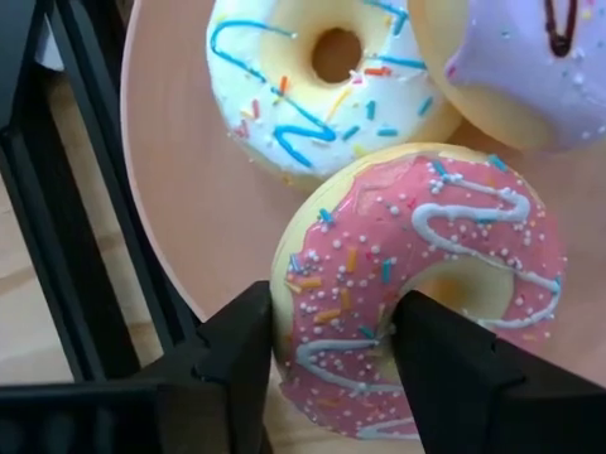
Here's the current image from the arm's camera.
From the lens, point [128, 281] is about 18.9 centimeters away.
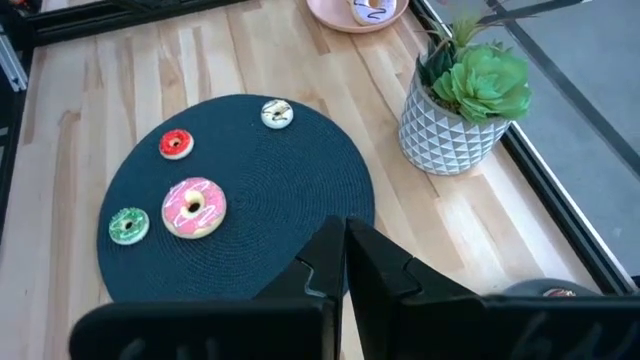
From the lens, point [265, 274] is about 40.5 centimeters away.
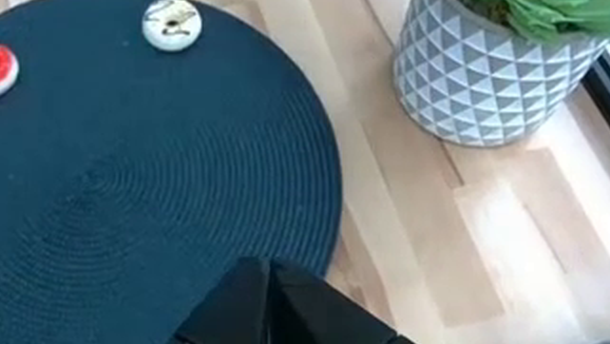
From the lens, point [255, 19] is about 54.3 centimeters away.
